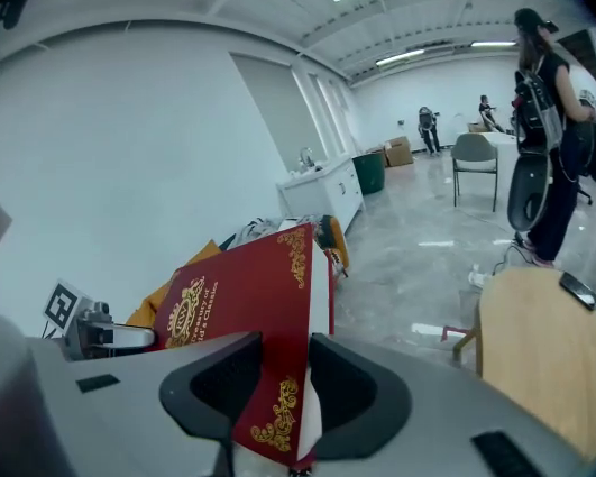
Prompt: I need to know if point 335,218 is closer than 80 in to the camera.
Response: yes

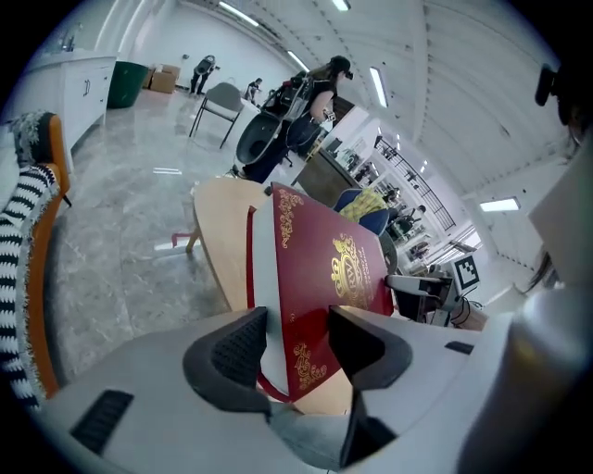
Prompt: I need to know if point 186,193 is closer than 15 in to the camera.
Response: no

